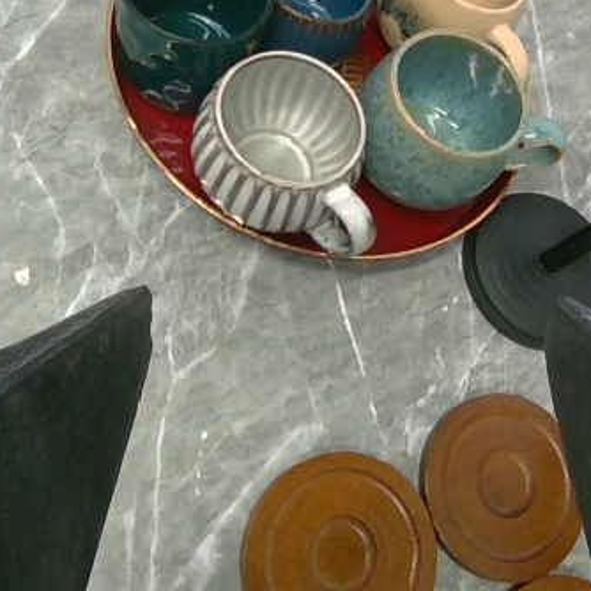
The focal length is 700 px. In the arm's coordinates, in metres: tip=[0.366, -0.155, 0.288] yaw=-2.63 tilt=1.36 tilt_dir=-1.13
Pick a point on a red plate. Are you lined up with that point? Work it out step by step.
Red plate: at (406, 230)
Spot straight below the gripper: (200, 467)
Gap right in the image ≈ 0.114 m
Gap up in the image ≈ 0.156 m
Image right, in the arm's axes = (cos(yaw), sin(yaw)) = (cos(-2.63), sin(-2.63)) = (-0.872, -0.490)
Image up, in the arm's axes = (-sin(yaw), cos(yaw)) = (0.490, -0.872)
Move = gap right × image right + gap up × image up = 0.114 × (-0.872, -0.490) + 0.156 × (0.490, -0.872) = (-0.023, -0.192) m
Goal = tip + move = (0.366, -0.155) + (-0.023, -0.192) = (0.343, -0.347) m
Distance to move = √((-0.023)² + (-0.192)²) = 0.193 m
Lined up (within 0.02 m)? 0.193 ≥ 0.02, so no
